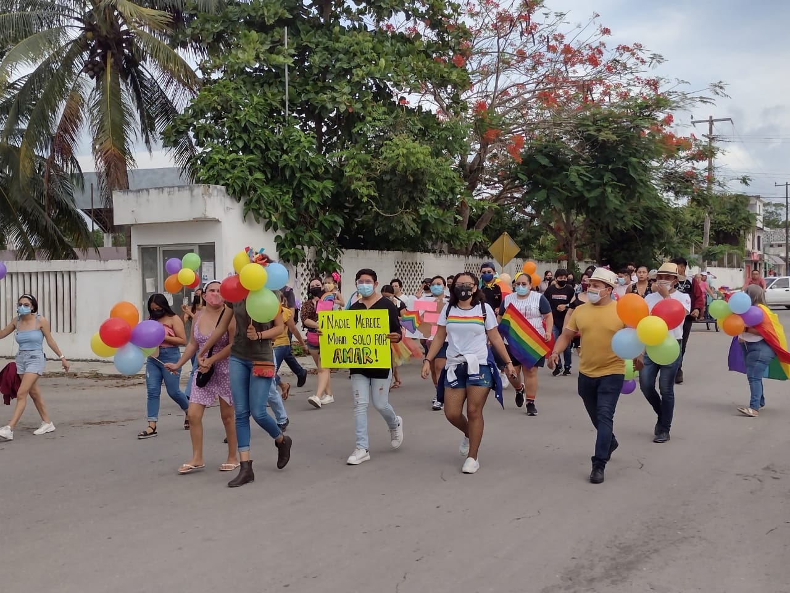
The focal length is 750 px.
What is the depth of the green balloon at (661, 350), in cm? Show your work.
Opposite edges: (645, 350), (680, 350)
Actual span ≈ 29.7 cm
Span in the image = 680 - 645 = 35 px
Distance from the camera = focal length * actual span / span in the image = 750 * 29.7 / 35 = 636.4 cm
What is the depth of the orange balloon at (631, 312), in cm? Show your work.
Opposite edges: (617, 300), (636, 325)
Actual span ≈ 26.6 cm
Span in the image = sqrt((636 - 617)^2 + (325 - 300)^2) = 31 px
Distance from the camera = focal length * actual span / span in the image = 750 * 26.6 / 31 = 643.5 cm
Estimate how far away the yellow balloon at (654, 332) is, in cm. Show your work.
Opposite edges: (635, 330), (668, 330)
Actual span ≈ 26.8 cm
Span in the image = 668 - 635 = 33 px
Distance from the camera = focal length * actual span / span in the image = 750 * 26.8 / 33 = 609.1 cm
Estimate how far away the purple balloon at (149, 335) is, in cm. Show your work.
Opposite edges: (130, 334), (165, 334)
Actual span ≈ 31.7 cm
Span in the image = 165 - 130 = 35 px
Distance from the camera = focal length * actual span / span in the image = 750 * 31.7 / 35 = 679.3 cm
